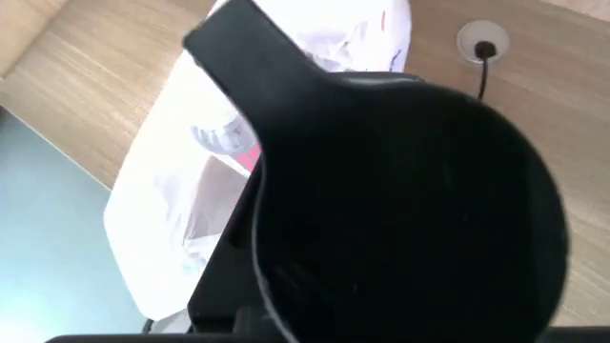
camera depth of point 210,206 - 34.5 cm
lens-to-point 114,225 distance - 28.1 cm
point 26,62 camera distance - 47.0 cm
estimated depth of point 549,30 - 35.2 cm
